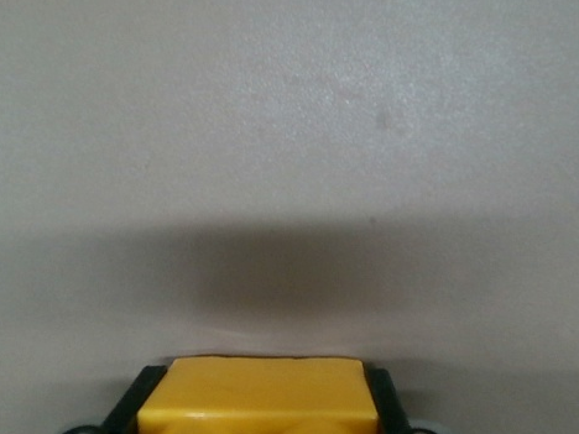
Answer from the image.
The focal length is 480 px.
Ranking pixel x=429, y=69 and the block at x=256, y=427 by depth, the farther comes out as pixel x=429, y=69.
